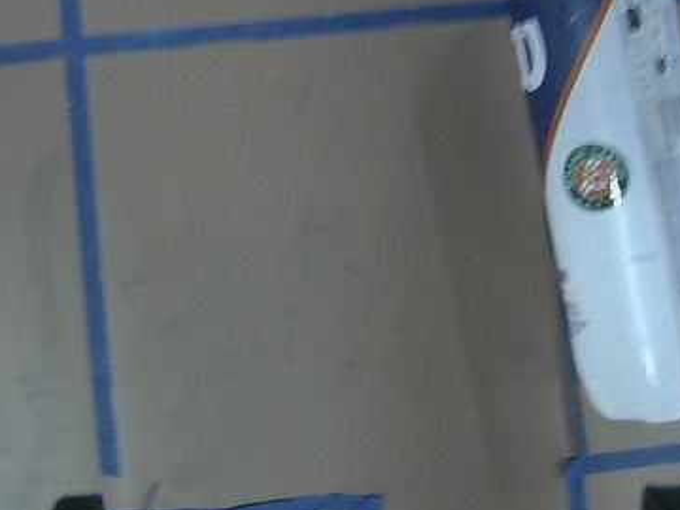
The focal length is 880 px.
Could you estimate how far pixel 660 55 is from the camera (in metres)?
0.386

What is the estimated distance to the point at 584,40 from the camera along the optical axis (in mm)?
384

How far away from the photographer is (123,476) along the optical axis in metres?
0.444

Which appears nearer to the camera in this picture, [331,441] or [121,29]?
[121,29]

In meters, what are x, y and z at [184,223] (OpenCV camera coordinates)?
(-0.078, -0.016, 0.439)

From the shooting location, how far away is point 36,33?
1.389 feet

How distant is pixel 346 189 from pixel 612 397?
16.1cm

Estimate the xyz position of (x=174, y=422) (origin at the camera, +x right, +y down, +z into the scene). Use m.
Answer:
(-0.083, 0.084, 0.445)

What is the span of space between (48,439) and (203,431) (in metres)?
0.077

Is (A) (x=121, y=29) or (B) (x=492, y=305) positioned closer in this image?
(A) (x=121, y=29)

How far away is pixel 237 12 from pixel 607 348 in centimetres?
24.1

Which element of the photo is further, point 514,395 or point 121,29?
point 514,395

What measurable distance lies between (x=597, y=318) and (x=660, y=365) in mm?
33

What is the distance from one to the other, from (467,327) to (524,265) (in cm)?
4.4

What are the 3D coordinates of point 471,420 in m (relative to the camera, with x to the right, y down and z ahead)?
(0.067, 0.085, 0.464)

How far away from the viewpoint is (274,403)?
17.74 inches

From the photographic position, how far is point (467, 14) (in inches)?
17.65

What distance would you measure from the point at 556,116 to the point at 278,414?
0.657 ft

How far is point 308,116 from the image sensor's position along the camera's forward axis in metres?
0.442

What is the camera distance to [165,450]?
0.445m

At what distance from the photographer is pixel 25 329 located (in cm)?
43.3
